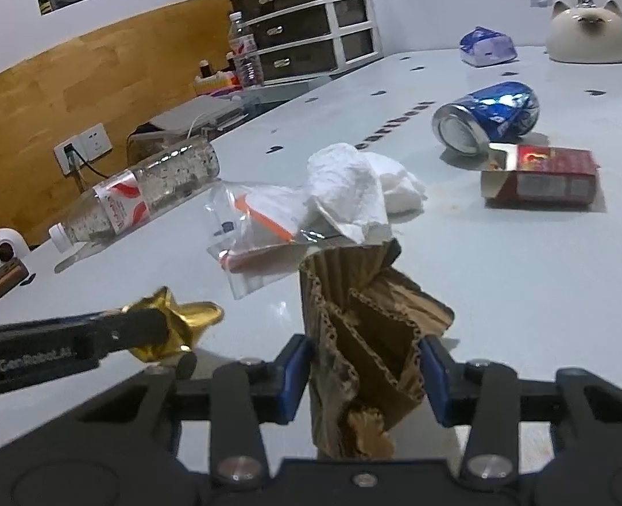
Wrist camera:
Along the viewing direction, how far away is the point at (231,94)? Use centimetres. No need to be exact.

approximately 113 centimetres

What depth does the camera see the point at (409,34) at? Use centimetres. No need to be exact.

approximately 102 centimetres

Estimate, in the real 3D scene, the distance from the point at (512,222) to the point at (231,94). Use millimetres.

approximately 1020 millimetres

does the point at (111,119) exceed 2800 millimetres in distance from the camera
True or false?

false

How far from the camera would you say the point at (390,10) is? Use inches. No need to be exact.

approximately 40 inches

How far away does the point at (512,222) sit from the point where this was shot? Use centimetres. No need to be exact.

approximately 27 centimetres

